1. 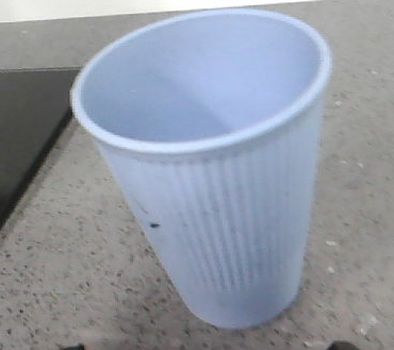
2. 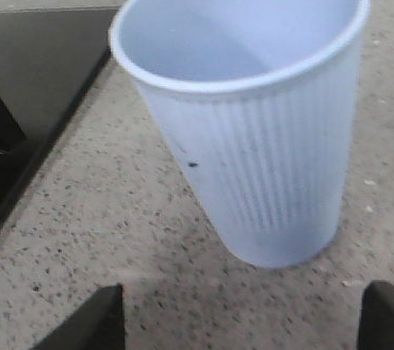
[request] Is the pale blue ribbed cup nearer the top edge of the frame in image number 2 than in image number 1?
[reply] yes
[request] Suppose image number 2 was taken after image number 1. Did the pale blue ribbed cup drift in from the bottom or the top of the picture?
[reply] the bottom
